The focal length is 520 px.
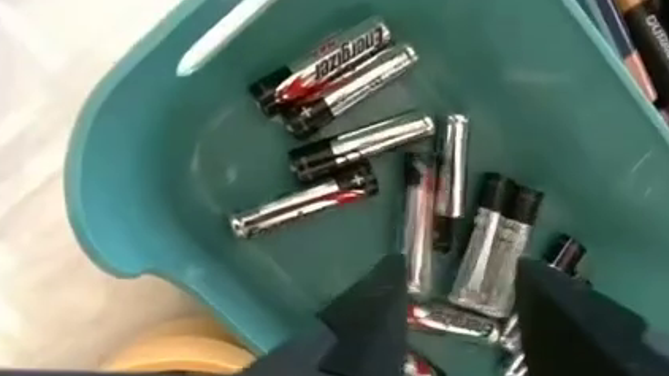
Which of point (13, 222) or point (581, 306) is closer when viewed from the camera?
point (581, 306)

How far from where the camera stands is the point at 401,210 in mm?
150

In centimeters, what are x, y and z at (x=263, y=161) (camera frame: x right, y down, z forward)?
(-1.8, -0.7, 14.1)

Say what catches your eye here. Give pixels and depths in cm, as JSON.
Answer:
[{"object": "green tray", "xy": [175, 154], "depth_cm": 12.6}, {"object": "silvery battery", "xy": [489, 248], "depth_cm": 15.4}]

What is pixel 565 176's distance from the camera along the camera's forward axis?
14.8 cm

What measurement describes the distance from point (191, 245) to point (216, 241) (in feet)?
0.041

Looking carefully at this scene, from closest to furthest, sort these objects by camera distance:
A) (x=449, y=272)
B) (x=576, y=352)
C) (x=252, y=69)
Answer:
1. (x=576, y=352)
2. (x=252, y=69)
3. (x=449, y=272)

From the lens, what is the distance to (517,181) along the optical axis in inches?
6.20

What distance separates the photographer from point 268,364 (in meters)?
0.064

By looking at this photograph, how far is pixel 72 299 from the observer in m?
0.150

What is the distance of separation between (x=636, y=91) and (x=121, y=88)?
0.103 m

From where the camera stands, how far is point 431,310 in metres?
0.152

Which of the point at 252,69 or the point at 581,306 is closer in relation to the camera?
the point at 581,306

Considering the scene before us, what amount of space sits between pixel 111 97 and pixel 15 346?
95mm

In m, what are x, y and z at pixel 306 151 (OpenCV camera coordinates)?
(-0.007, -0.010, 0.141)

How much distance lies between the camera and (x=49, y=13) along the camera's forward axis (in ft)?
0.473

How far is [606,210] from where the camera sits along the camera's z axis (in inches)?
5.70

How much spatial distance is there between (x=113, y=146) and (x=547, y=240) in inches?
5.15
